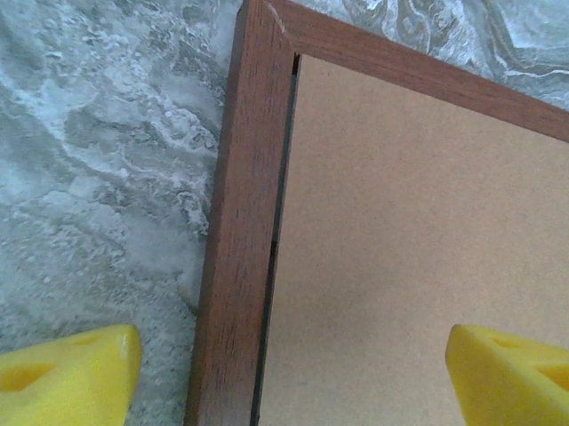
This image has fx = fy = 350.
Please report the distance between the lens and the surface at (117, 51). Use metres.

0.095

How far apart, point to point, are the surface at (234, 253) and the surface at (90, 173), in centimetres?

4.4

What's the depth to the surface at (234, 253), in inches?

3.6

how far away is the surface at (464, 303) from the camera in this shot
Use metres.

0.131

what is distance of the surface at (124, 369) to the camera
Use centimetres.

8.6

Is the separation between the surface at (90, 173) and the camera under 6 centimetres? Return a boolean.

false

